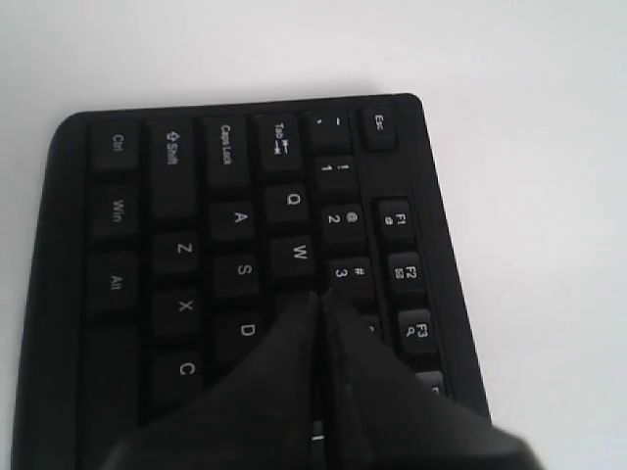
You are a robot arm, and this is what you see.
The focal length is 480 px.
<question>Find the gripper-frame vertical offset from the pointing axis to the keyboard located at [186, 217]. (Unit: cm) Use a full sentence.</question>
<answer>Seen from the wrist camera, the keyboard sits off the gripper axis vertically, at 1.7 cm up.</answer>
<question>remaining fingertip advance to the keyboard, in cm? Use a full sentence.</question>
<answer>The approach-axis offset between the TCP and the keyboard is 5.1 cm.</answer>
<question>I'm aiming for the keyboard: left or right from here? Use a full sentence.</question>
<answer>To center on the keyboard, the arm must translate left.</answer>
